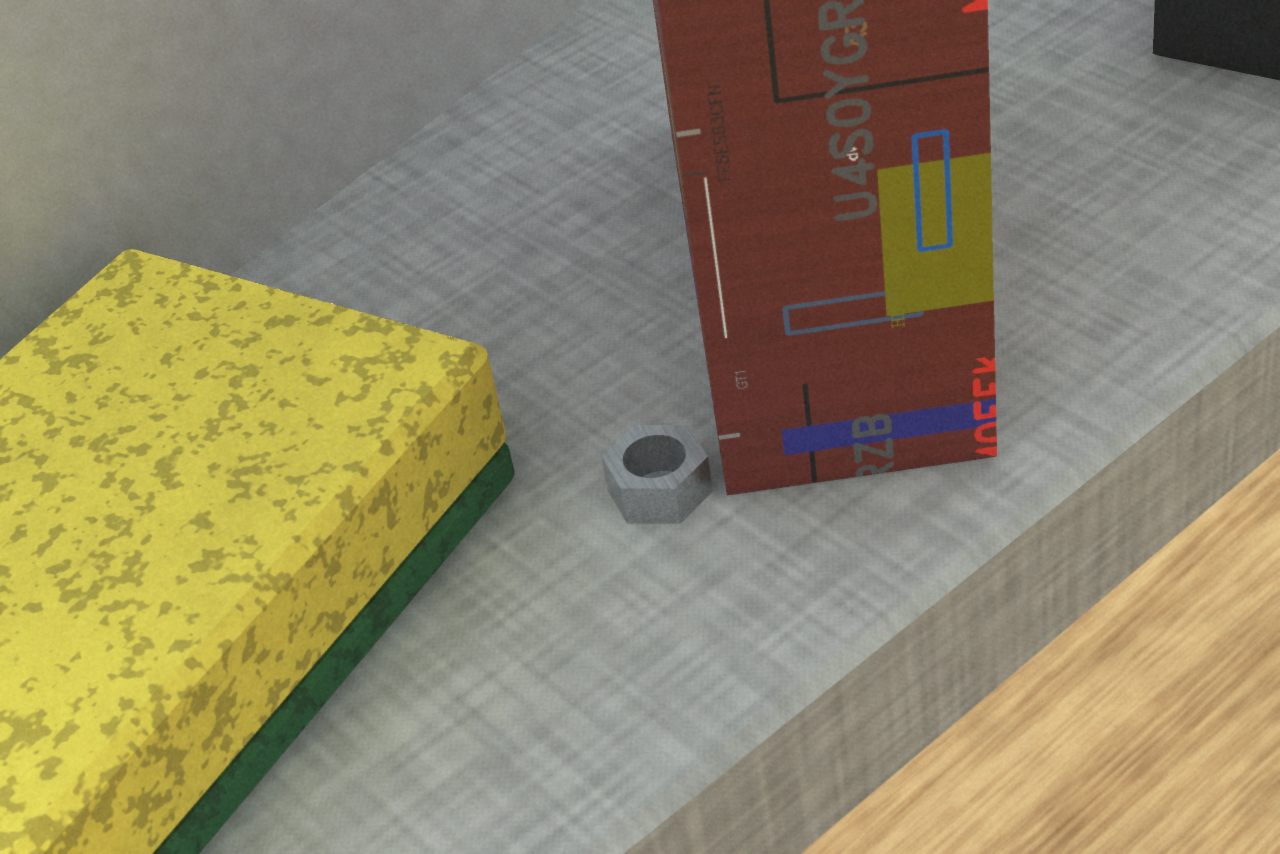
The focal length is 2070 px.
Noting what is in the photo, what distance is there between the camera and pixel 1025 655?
0.29 m

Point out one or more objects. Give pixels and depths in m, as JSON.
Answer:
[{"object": "nut", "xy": [656, 456], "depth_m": 0.287}]

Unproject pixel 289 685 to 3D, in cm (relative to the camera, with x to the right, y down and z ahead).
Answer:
(-4.3, 3.2, 25.5)

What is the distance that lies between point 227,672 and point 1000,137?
0.536 feet

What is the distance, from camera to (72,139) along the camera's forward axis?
30.3 centimetres

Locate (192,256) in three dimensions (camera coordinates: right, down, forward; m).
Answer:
(-0.071, -0.027, 0.330)

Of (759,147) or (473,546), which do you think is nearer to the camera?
(759,147)

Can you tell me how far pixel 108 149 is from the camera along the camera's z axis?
1.013 ft

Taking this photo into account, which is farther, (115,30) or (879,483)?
(115,30)

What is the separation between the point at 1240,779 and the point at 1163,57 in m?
1.08

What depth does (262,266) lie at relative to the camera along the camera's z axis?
0.34m

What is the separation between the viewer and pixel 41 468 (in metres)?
0.27

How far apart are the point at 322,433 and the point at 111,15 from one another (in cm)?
7.9

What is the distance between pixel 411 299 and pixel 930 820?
1.08m

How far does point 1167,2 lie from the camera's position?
343mm

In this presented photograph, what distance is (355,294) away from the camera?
33.0 cm

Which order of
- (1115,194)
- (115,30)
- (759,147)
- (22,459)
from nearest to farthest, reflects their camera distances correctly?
(759,147) < (22,459) < (115,30) < (1115,194)

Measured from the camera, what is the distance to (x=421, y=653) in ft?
0.88
